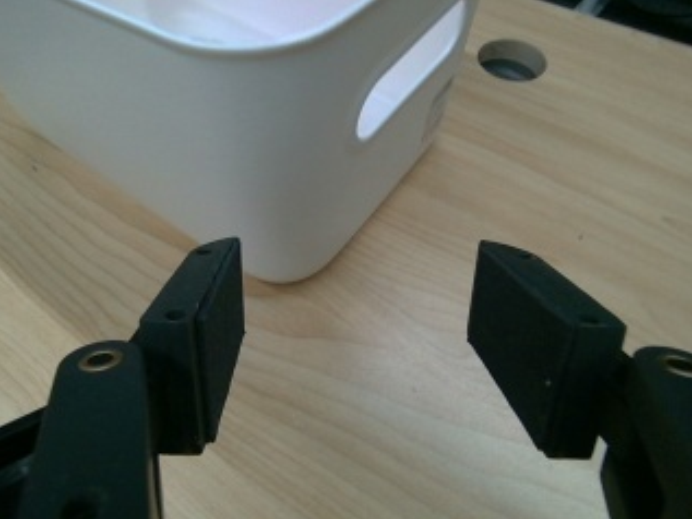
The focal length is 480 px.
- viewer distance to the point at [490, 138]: 12.2 inches
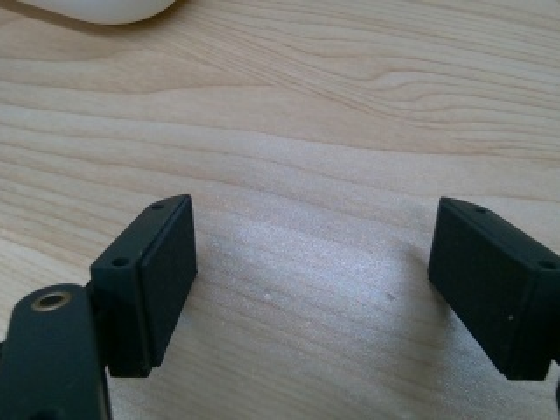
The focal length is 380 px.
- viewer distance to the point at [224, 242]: 4.3 inches
